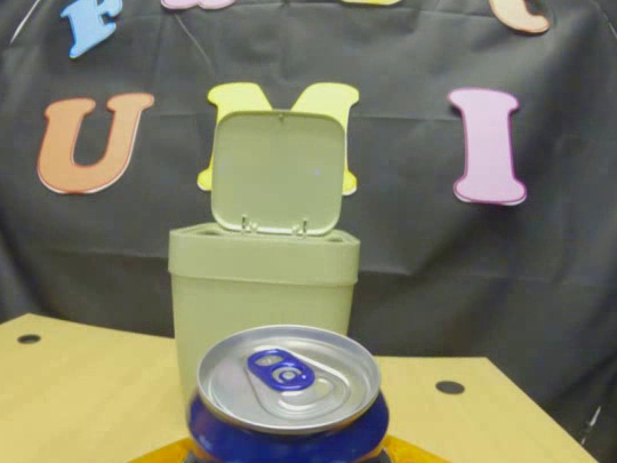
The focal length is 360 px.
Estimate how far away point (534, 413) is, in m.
0.475
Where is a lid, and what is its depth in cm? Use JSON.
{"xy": [274, 148], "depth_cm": 48.8}
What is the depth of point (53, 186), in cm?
72.2
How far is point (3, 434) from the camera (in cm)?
33.0
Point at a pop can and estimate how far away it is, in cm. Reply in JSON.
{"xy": [285, 413], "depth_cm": 9.2}
